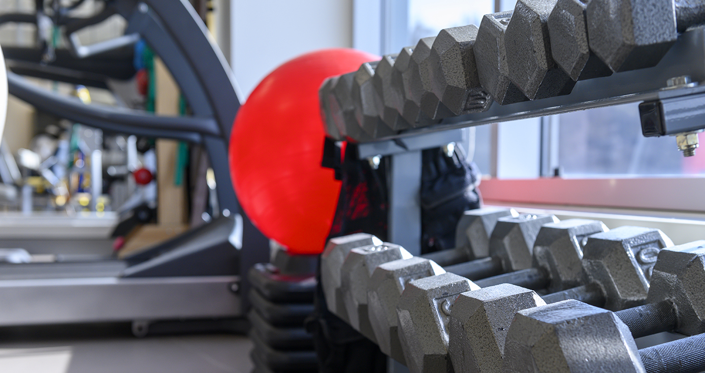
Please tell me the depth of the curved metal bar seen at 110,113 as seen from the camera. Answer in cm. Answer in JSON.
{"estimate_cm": 268.6}
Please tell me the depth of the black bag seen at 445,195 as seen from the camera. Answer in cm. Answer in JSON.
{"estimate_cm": 150.7}
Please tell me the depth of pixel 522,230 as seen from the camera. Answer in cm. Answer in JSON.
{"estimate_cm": 128.5}
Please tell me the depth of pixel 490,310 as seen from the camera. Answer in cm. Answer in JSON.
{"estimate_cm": 83.4}
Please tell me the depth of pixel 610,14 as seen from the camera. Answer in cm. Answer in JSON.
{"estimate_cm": 75.7}
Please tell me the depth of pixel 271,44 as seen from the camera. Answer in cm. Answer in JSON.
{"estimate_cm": 371.2}
